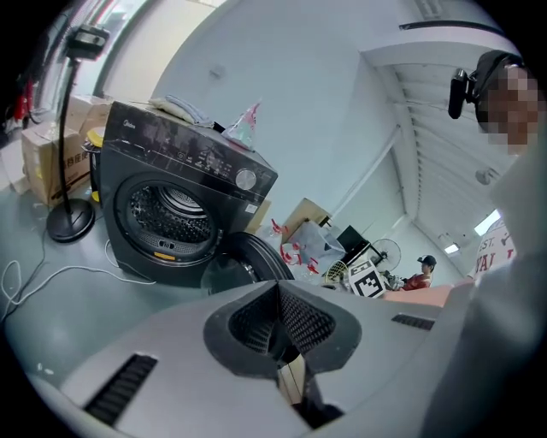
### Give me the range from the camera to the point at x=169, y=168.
29 cm.

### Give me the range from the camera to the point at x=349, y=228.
210 cm.

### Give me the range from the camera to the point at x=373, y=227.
291 cm.

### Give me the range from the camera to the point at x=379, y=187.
204 cm.

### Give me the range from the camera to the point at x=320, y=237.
136 cm.

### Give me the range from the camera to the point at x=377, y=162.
144 cm.

